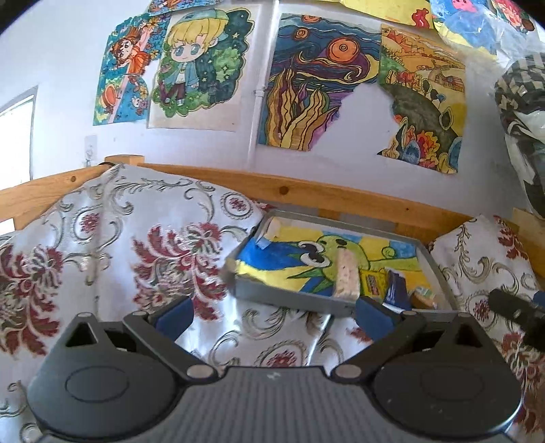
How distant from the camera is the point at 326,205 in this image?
550 mm

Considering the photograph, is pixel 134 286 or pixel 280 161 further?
pixel 280 161

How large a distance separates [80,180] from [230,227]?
38.4 cm

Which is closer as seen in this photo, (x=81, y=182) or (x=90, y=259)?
(x=90, y=259)

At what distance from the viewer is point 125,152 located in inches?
24.70

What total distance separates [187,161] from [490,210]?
0.88m

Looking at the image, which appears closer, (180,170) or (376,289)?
(376,289)

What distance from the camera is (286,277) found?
1.347ft

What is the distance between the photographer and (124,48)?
20.37 inches

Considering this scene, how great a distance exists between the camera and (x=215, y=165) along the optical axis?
61.4cm

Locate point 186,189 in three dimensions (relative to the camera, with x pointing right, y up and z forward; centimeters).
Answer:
(-16.1, 8.6, 43.3)

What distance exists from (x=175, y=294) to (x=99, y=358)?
0.29m

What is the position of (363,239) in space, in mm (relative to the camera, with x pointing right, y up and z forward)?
(197, -7, 540)

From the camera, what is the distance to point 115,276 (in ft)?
0.91

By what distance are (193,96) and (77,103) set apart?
49.4cm

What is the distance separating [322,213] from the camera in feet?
1.83

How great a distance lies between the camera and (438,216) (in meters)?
0.51

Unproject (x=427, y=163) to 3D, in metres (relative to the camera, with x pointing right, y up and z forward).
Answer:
(0.394, 0.189, 0.545)

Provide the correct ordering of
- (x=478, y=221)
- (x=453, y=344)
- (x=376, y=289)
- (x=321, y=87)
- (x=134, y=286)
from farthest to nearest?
1. (x=321, y=87)
2. (x=478, y=221)
3. (x=376, y=289)
4. (x=134, y=286)
5. (x=453, y=344)

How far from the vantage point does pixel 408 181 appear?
569 millimetres

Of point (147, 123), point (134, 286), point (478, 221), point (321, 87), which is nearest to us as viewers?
point (134, 286)

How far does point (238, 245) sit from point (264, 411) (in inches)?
14.92

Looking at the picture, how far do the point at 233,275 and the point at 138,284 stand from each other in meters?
0.14
